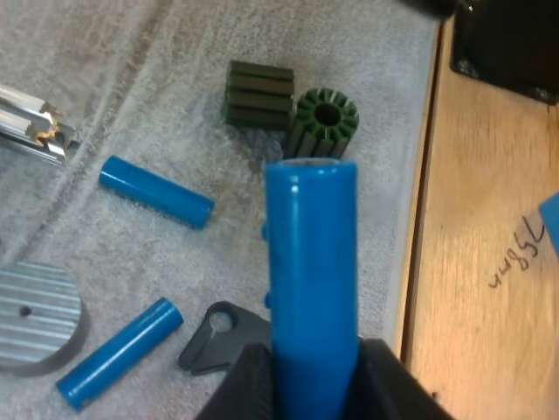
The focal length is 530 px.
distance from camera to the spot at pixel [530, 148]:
399 millimeters
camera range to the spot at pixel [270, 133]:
354 millimeters
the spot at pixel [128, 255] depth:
298 millimeters
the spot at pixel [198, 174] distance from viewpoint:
330 millimeters
